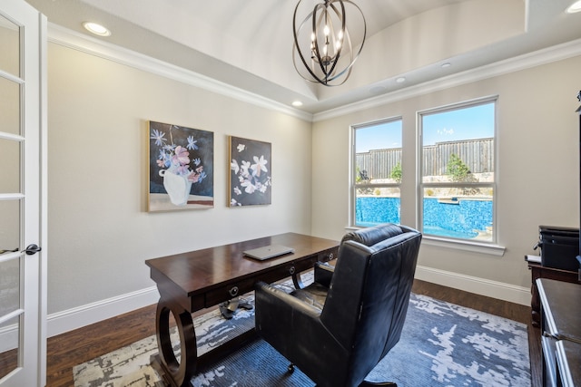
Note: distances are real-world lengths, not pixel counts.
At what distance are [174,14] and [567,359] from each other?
10.9ft

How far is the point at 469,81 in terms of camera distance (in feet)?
9.56

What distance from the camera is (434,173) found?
324cm

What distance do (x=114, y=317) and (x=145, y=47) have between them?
272 centimetres

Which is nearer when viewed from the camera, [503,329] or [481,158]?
[503,329]

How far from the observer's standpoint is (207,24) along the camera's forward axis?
2.48 meters

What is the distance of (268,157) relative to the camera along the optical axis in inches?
148

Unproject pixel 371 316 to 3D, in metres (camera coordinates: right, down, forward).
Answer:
(0.39, 0.59, 1.13)

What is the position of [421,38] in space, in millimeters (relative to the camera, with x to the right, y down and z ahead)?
(1545, -1828, 2781)

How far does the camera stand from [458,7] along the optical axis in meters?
2.53

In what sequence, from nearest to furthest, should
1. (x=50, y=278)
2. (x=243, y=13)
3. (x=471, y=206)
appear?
(x=50, y=278) → (x=243, y=13) → (x=471, y=206)

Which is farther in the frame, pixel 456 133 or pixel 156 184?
pixel 456 133

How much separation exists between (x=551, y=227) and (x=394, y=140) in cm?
199

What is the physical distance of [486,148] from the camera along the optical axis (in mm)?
2865

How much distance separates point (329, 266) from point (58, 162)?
8.31 feet

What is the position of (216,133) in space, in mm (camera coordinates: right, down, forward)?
(-982, -795, 3135)

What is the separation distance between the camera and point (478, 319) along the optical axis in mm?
2320

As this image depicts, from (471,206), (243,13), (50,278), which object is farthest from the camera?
(471,206)

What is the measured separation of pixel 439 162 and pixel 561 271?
1.63 m

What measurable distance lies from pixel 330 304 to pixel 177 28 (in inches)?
107

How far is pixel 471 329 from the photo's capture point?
2.16m

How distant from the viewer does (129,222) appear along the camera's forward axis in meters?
2.48
